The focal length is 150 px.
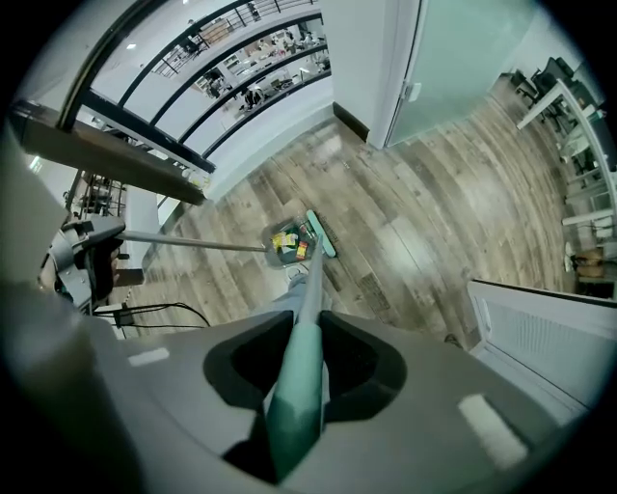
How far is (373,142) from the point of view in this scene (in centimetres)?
70.8

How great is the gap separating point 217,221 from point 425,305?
1388 mm

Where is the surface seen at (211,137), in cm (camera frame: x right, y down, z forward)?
(-58.2, -62.8, 66.7)

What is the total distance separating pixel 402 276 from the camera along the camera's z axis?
26.09 inches

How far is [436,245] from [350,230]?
0.481m

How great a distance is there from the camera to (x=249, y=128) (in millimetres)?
818

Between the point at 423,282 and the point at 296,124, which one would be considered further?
the point at 296,124

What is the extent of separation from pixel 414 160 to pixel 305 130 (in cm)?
70.5

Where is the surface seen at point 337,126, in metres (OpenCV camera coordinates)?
(0.188, -0.747, 0.793)

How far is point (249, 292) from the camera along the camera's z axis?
835mm

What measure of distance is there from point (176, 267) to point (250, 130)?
1253mm

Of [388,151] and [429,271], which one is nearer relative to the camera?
[429,271]

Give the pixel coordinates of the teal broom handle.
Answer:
(307, 319)

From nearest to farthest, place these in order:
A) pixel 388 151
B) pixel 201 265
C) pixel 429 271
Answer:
pixel 429 271, pixel 388 151, pixel 201 265

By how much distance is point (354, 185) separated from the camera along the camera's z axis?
0.747m

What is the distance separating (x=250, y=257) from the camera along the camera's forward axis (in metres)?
0.848

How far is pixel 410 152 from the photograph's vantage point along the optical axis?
68.9cm

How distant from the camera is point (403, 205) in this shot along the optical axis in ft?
2.251
